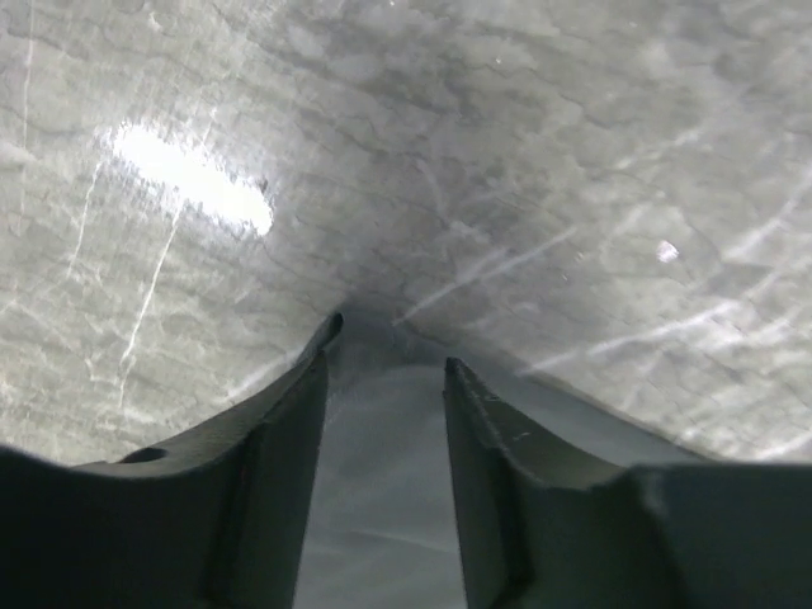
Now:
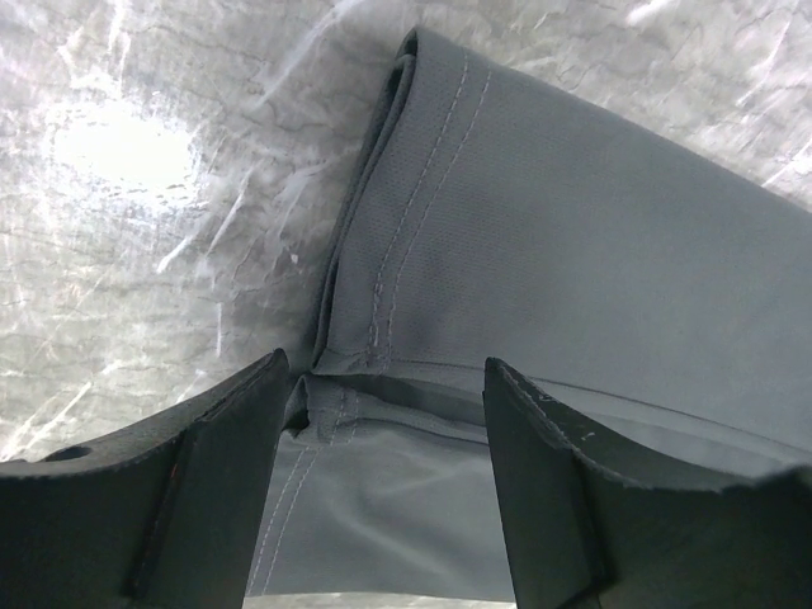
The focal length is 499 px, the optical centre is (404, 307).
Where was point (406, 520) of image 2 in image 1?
out of view
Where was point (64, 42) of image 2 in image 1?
[89, 356]
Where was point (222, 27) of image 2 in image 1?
[203, 357]
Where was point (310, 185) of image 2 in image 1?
hidden
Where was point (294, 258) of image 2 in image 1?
hidden
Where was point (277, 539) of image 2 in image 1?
out of view
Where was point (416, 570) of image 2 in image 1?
out of view
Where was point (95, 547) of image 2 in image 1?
on the gripper
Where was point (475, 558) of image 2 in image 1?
out of view
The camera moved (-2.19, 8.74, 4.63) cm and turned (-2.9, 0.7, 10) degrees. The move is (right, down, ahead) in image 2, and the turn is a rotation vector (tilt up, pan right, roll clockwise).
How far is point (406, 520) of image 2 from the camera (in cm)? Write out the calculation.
Match in image 1: out of view, so can't triangulate
Depth by eye: about 22.2 cm
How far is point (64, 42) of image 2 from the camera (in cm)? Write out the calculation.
Match in image 1: (89, 356)
Lens distortion: small
Without the rotation = (89, 356) rotated by (2.9, -0.7, -10) degrees = (94, 385)
Shift in y = 385 - 42 = 343 px
Pixels from centre = 385 - 307 = 78 px
Depth = (focal length * move down - pixels from centre * move ahead) / shift = (499 * 8.74 - 78 * 4.63) / 343 = (4361.26 - 361.14) / 343 = 4000.12 / 343 = 11.7 cm
